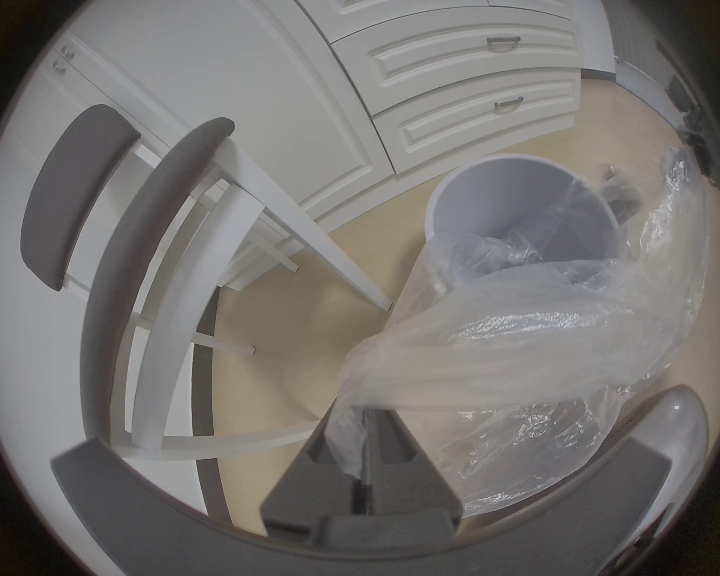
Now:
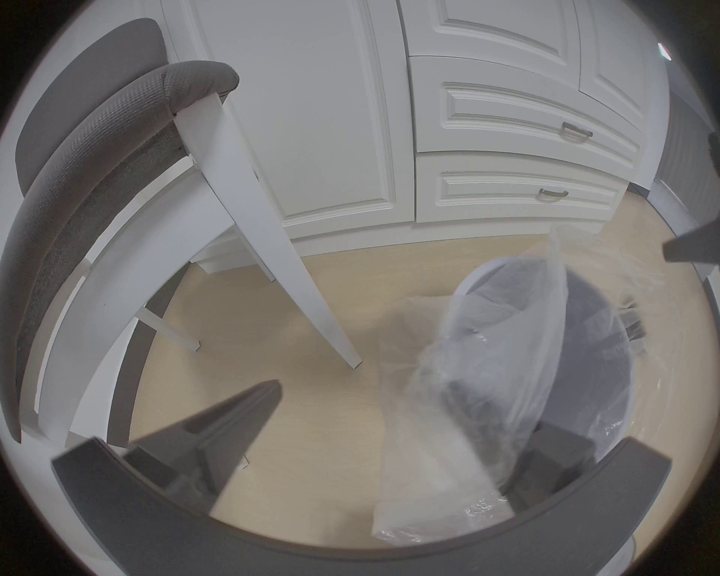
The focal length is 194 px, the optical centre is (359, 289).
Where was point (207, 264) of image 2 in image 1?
[235, 282]
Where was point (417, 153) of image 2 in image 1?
[372, 116]
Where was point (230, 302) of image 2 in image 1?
[267, 304]
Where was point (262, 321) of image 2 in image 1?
[300, 306]
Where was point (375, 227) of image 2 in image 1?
[364, 192]
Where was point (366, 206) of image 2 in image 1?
[349, 177]
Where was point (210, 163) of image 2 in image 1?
[240, 175]
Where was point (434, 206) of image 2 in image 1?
[406, 154]
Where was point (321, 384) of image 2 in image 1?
[365, 334]
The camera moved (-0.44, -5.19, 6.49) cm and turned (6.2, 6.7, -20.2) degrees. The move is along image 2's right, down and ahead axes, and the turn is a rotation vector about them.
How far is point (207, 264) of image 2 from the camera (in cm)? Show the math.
Match in image 1: (235, 282)
Lens distortion: too large to triangulate
Depth ≈ 62.6 cm
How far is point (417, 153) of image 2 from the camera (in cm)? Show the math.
Match in image 1: (372, 116)
Lens distortion: too large to triangulate
Depth ≈ 33.6 cm
